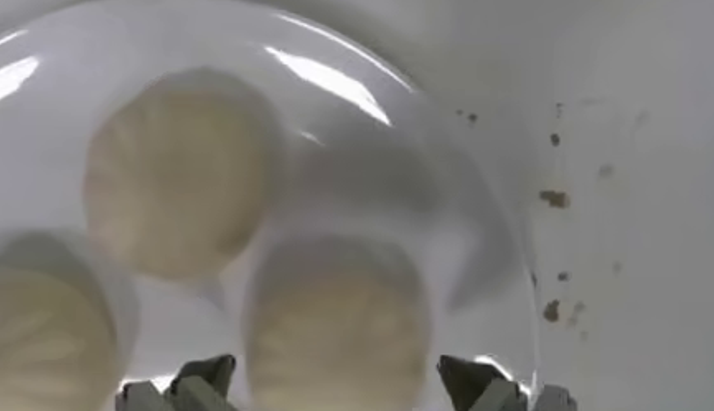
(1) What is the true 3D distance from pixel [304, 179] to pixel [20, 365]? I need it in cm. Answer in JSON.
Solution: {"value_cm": 14.0}
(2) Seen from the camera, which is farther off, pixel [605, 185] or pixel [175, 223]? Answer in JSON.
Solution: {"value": "pixel [605, 185]"}
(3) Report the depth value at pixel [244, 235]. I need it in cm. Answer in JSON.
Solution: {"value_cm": 24.3}
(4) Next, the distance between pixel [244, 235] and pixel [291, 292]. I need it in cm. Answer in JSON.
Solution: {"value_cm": 3.4}
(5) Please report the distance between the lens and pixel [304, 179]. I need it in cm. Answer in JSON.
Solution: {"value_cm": 25.0}
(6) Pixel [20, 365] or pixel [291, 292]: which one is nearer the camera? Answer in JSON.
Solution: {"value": "pixel [20, 365]"}
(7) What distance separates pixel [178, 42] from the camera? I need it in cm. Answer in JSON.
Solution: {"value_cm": 23.7}
